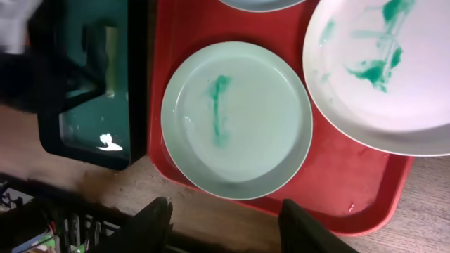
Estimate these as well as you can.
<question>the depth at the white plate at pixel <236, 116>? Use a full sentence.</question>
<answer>The white plate at pixel <236, 116> appears at a camera distance of 11.3 in.</answer>
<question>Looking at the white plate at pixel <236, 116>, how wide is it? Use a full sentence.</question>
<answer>The real width of the white plate at pixel <236, 116> is roughly 7.5 in.</answer>
